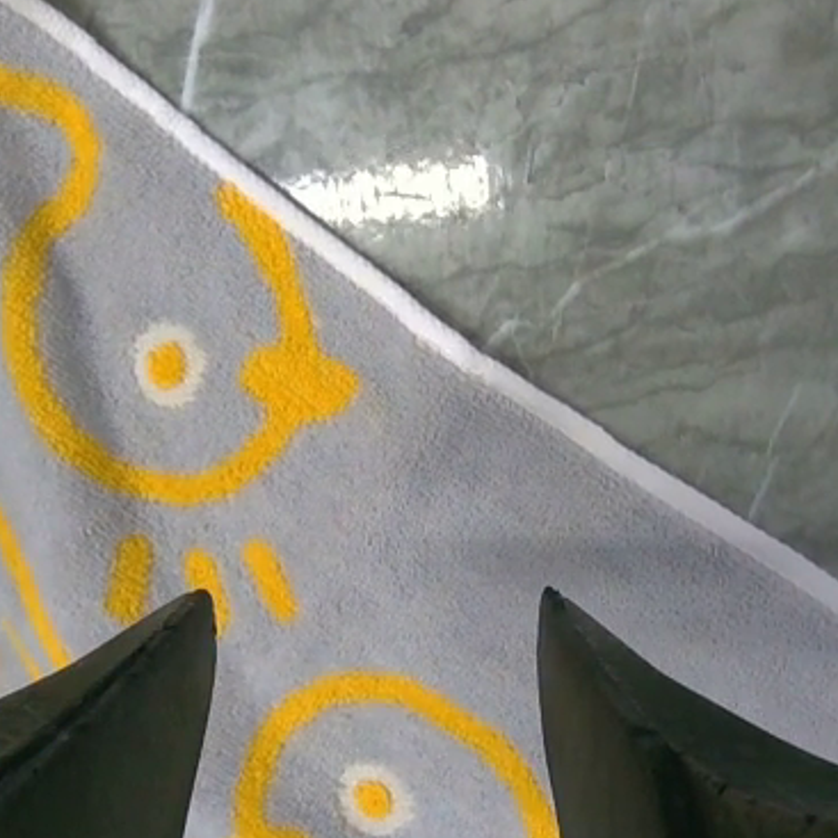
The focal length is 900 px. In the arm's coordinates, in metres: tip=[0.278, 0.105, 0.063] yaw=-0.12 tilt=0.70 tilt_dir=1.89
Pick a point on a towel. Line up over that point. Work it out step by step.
Towel: pixel (23, 373)
Spot straight below the gripper: (464, 535)
Offset right in the image ≈ -0.107 m
Offset up in the image ≈ 0.033 m
Image right, in the arm's axes = (cos(yaw), sin(yaw)) = (cos(-0.12), sin(-0.12)) = (0.993, -0.120)
Image up, in the arm's axes = (-sin(yaw), cos(yaw)) = (0.120, 0.993)
Move = offset right × image right + offset up × image up = -0.107 × (0.993, -0.120) + 0.033 × (0.120, 0.993) = (-0.102, 0.046) m
Goal = tip + move = (0.278, 0.105) + (-0.102, 0.046) = (0.176, 0.151) m
Length of the move = √((-0.102)² + 0.046²) = 0.112 m
Lined up already (within 0.02 m)? 0.112 ≥ 0.02, so no
